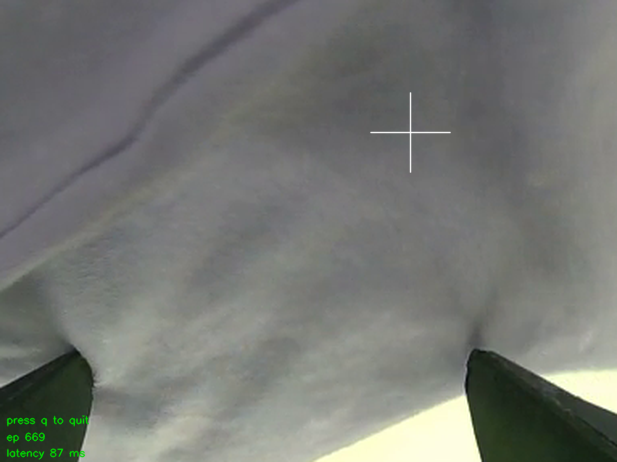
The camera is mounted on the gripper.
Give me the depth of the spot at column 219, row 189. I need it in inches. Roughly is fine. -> It's 5 inches away.
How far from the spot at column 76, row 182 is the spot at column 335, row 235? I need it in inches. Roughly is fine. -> It comes to 2 inches.
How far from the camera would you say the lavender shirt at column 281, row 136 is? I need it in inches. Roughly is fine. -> Roughly 4 inches.
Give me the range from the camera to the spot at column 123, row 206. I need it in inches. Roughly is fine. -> About 4 inches from the camera.
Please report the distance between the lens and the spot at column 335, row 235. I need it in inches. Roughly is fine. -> 5 inches, roughly.
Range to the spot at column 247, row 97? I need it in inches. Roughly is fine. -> The depth is 4 inches.
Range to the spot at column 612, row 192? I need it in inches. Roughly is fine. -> It's 5 inches away.
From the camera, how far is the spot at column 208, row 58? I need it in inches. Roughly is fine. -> It's roughly 4 inches from the lens.
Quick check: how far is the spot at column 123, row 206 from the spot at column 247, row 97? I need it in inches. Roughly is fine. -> It comes to 1 inch.
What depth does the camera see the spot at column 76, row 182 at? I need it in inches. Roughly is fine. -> Looks like 4 inches.
